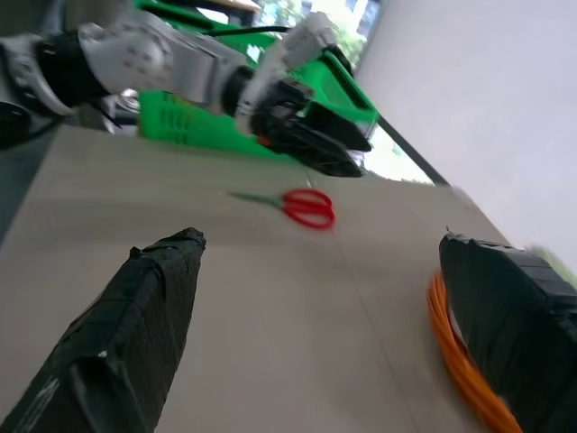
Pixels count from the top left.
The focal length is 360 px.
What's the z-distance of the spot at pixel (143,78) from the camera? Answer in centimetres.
31.2 cm

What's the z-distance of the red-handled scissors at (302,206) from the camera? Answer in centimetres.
48.4 cm

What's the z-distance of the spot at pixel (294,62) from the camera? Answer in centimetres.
31.7 cm

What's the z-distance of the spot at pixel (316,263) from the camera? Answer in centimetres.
41.3 cm

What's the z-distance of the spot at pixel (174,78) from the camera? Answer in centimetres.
32.0 cm

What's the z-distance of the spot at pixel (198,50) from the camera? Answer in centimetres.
30.9 cm

